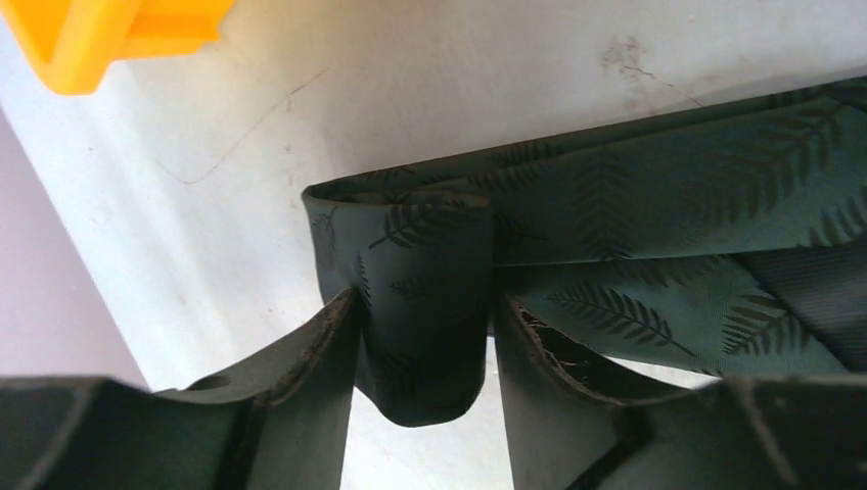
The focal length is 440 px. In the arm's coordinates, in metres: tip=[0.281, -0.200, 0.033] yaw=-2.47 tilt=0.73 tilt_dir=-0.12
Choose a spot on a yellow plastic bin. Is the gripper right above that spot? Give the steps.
Yellow plastic bin: at (77, 35)
Where the gripper would land: (429, 298)
Error right in the image ≈ -0.117 m
Error up in the image ≈ 0.083 m
Image right, in the arm's axes = (cos(yaw), sin(yaw)) = (cos(-2.47), sin(-2.47)) = (-0.783, -0.622)
Image up, in the arm's axes = (-sin(yaw), cos(yaw)) = (0.622, -0.783)
Move = error right × image right + error up × image up = -0.117 × (-0.783, -0.622) + 0.083 × (0.622, -0.783) = (0.143, 0.008) m
Target = tip + move = (0.281, -0.200) + (0.143, 0.008) = (0.424, -0.192) m
Length of the move = √(0.143² + 0.008²) = 0.143 m
Lined up (within 0.02 m)? 0.143 ≥ 0.02, so no
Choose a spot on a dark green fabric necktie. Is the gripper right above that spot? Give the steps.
Dark green fabric necktie: at (609, 222)
Where the gripper would land: (429, 298)
Error right in the image ≈ 0.052 m
Error up in the image ≈ 0.033 m
Image right, in the arm's axes = (cos(yaw), sin(yaw)) = (cos(-2.47), sin(-2.47)) = (-0.783, -0.622)
Image up, in the arm's axes = (-sin(yaw), cos(yaw)) = (0.622, -0.783)
Move = error right × image right + error up × image up = 0.052 × (-0.783, -0.622) + 0.033 × (0.622, -0.783) = (-0.020, -0.058) m
Target = tip + move = (0.281, -0.200) + (-0.020, -0.058) = (0.261, -0.258) m
Length of the move = √((-0.020)² + (-0.058)²) = 0.061 m
Lined up (within 0.02 m)? 0.061 ≥ 0.02, so no
